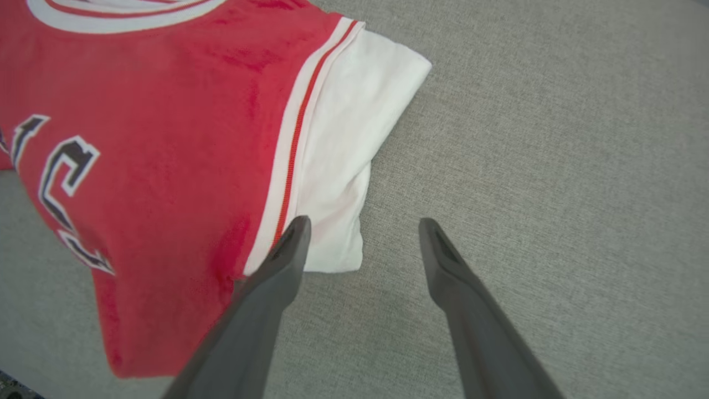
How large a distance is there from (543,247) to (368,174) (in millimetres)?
112

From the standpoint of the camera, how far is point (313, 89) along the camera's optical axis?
14.7cm

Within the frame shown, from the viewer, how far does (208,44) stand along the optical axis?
0.14 metres

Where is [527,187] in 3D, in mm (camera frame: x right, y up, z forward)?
(104, 7, 162)

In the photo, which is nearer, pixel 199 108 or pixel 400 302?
pixel 199 108

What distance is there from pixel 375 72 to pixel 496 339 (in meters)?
0.13

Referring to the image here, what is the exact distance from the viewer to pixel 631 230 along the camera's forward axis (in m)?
0.16

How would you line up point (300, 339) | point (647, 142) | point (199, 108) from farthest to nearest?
point (647, 142)
point (300, 339)
point (199, 108)

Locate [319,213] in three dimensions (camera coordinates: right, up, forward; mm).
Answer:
(-18, -7, 138)

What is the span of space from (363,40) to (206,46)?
0.280 feet

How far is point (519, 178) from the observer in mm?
163

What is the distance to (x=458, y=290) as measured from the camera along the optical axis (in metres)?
0.07

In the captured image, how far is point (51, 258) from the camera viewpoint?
0.16 meters

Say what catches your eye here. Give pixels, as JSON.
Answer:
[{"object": "garment", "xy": [167, 138]}]

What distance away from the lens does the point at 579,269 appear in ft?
0.51

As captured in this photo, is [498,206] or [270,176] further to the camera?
[498,206]

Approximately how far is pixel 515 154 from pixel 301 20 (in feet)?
0.50

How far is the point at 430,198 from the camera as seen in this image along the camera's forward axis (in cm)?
16.0
